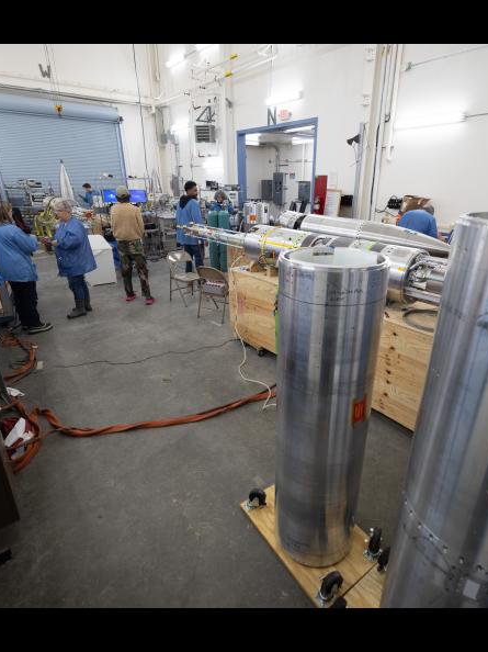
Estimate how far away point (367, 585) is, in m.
1.587
